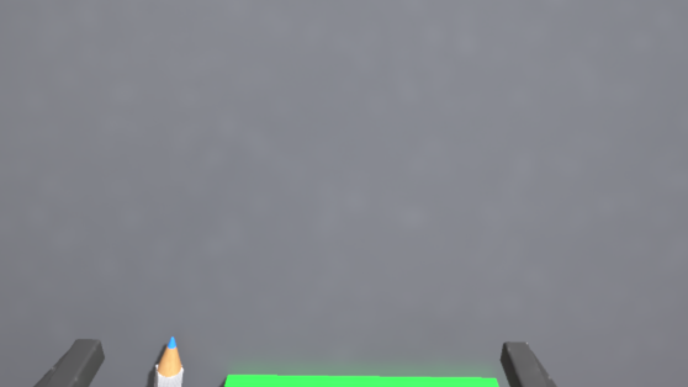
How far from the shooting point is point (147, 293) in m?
0.176

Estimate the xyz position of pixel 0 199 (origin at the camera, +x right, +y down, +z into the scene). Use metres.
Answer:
(-0.107, 0.002, 0.160)

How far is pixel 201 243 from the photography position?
166 mm

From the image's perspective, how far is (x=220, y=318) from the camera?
18.1 cm

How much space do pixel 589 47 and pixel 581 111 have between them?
18 mm

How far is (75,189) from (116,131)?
0.083ft

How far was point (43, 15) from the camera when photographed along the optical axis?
0.135 metres

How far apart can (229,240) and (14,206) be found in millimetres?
68

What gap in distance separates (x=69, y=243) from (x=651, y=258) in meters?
0.192

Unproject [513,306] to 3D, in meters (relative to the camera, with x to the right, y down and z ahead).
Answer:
(0.059, 0.039, 0.176)

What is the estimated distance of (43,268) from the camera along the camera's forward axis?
6.77 inches

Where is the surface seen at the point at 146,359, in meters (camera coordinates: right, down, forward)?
(-0.074, 0.062, 0.190)

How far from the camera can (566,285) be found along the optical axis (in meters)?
0.172

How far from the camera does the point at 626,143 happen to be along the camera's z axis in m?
0.148

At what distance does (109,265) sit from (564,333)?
0.526ft

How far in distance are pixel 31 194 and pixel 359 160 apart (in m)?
0.103

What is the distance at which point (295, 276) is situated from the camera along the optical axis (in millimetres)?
172

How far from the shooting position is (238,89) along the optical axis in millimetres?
143
